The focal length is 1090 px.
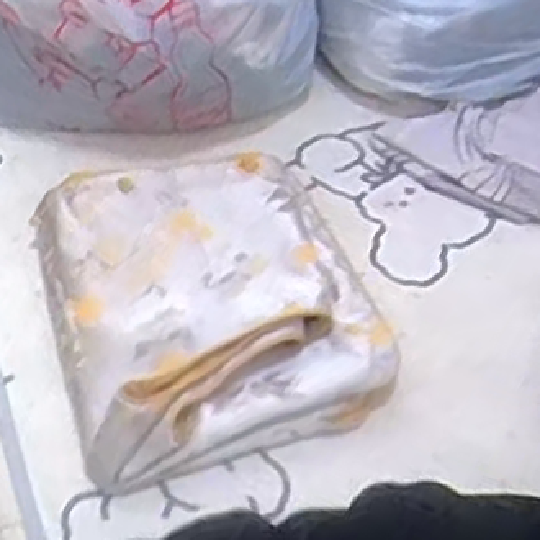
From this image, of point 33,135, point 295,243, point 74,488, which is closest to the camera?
point 74,488

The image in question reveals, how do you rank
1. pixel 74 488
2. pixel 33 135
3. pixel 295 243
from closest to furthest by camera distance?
pixel 74 488, pixel 295 243, pixel 33 135

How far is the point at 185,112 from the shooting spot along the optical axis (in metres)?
0.990

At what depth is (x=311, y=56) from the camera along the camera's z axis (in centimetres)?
102.3

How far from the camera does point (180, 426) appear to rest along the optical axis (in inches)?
29.47

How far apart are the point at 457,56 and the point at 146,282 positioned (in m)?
0.399

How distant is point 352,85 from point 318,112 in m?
0.044

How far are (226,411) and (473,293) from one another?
0.245 meters

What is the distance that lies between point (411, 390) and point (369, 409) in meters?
0.043

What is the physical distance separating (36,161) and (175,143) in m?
0.132

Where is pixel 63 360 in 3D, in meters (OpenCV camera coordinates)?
(-0.154, 0.067, 0.805)

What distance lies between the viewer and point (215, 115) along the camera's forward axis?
39.45 inches

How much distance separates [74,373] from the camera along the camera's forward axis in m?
0.795

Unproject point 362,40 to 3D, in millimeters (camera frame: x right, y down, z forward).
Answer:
(87, -217, 1026)

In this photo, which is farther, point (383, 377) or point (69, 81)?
point (69, 81)

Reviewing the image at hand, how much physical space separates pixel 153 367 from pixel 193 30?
29.3 centimetres

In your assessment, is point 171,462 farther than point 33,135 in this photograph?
No

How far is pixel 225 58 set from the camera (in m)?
0.937

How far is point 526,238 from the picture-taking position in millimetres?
943

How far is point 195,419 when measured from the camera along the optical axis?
77.3cm

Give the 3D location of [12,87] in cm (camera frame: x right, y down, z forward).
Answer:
(-23.7, -16.7, 98.3)

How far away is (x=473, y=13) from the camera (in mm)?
1009

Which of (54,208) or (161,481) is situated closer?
(161,481)
